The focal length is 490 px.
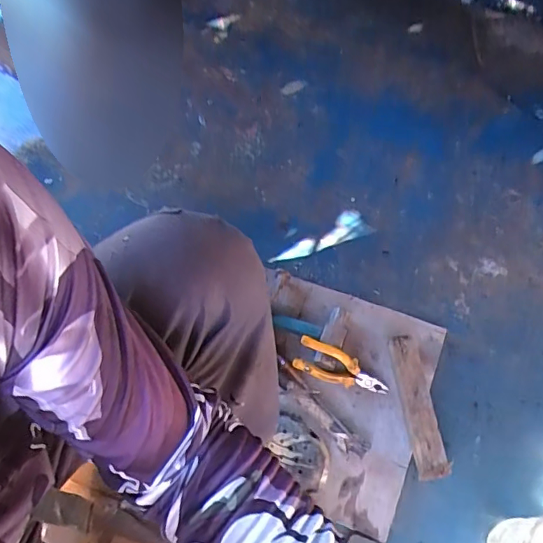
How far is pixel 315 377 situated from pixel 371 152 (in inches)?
22.58

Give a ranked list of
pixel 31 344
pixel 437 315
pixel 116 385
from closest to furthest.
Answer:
1. pixel 31 344
2. pixel 116 385
3. pixel 437 315

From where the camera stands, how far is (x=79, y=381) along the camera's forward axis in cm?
27.5

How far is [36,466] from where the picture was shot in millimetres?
416

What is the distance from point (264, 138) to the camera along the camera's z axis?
1106 mm

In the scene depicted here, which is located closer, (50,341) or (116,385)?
(50,341)

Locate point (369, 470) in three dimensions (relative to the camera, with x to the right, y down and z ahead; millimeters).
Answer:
(150, 305, 748)

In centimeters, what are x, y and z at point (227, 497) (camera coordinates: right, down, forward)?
(-3.0, 15.3, 33.0)

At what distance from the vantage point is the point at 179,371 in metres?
0.346

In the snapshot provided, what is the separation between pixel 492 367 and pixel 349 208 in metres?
0.406

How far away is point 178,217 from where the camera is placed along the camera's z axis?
398 mm

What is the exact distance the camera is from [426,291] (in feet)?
2.971

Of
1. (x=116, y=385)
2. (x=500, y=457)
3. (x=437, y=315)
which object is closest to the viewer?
(x=116, y=385)

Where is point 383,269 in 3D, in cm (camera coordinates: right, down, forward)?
(21.5, -0.3, 93.7)

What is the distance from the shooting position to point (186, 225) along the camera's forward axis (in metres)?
0.398

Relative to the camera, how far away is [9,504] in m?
0.375

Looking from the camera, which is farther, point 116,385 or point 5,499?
point 5,499

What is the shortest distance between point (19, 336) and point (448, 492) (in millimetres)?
719

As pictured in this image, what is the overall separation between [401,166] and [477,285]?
0.325 metres

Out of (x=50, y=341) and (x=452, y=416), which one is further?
(x=452, y=416)

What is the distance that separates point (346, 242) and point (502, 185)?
1.143 ft

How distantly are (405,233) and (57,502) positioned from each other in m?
0.757

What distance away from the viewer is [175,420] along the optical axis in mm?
334
